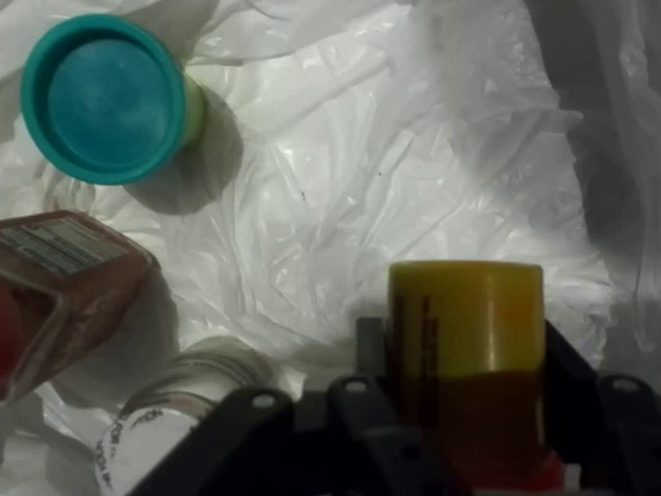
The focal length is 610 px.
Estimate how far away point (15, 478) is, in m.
0.216
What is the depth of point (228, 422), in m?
0.112
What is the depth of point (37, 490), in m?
0.212
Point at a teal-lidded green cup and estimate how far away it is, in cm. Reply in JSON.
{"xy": [112, 101], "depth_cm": 19.2}
